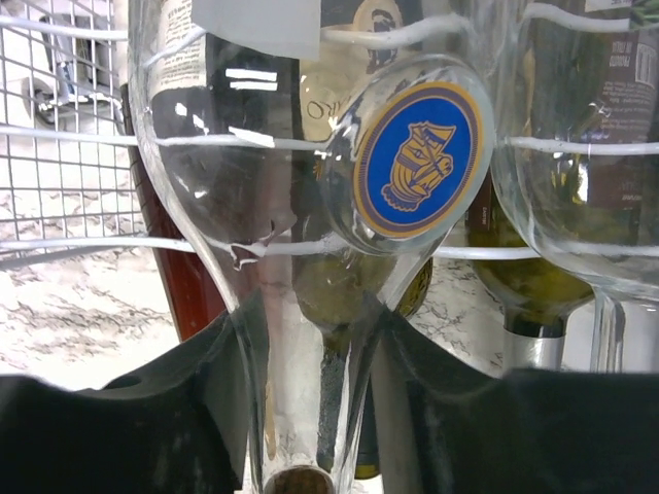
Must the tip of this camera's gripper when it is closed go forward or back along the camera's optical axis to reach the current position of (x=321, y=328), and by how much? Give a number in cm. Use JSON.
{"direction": "back", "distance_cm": 5.2}

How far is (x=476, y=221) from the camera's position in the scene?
196 millimetres

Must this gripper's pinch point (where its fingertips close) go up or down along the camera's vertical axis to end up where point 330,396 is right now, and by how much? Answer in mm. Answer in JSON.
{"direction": "down", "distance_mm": 20}

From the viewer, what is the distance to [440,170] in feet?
0.244

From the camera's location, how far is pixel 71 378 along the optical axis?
30.2 centimetres

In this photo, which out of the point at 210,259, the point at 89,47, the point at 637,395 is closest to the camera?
the point at 637,395

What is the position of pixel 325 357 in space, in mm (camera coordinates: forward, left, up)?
(102, 2, -27)

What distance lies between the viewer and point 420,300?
0.205 meters

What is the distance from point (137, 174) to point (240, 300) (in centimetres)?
14.3

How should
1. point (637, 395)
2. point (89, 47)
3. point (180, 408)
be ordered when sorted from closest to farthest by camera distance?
point (637, 395), point (180, 408), point (89, 47)

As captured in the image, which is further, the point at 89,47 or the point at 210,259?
the point at 89,47

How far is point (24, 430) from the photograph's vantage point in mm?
39

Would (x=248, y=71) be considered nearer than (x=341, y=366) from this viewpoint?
Yes

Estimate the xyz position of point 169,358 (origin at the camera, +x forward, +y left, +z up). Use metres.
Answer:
(0.090, 0.036, -0.024)

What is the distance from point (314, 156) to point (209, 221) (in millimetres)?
28

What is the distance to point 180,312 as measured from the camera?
226 millimetres

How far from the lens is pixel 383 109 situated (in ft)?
0.228

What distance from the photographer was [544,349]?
7.81 inches

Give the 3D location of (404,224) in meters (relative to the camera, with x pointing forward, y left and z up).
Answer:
(0.079, -0.014, 0.005)

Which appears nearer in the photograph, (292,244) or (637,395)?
(637,395)

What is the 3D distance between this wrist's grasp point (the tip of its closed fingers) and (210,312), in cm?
9.7

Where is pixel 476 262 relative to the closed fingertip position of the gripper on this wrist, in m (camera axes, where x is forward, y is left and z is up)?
(0.059, -0.080, 0.013)

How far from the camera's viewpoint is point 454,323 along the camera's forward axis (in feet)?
0.848

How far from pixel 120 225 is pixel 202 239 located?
0.736 ft

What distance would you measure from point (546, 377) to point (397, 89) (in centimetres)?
5.2

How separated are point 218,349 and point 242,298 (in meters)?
0.013

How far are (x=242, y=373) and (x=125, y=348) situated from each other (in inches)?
8.94
